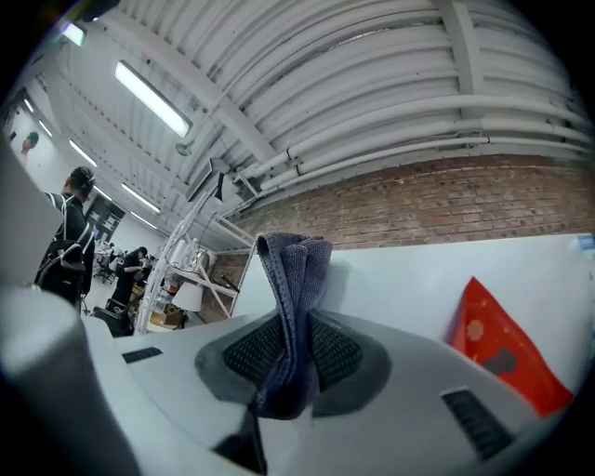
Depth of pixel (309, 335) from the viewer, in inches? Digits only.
3.8
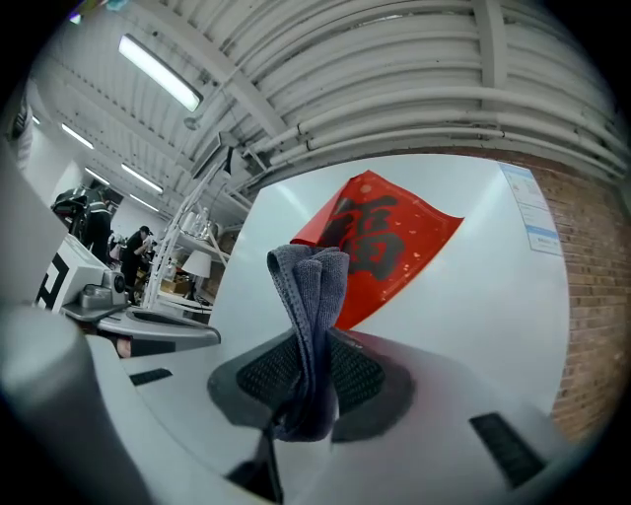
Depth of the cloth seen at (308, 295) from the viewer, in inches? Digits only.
4.0
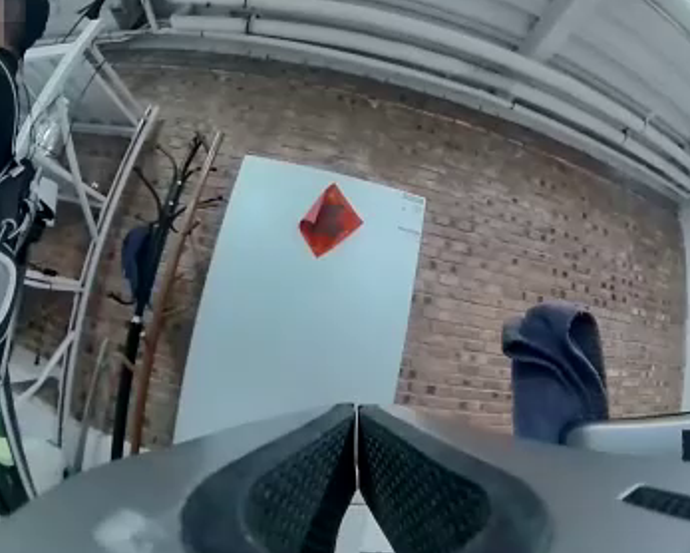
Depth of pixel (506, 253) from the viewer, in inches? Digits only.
58.1
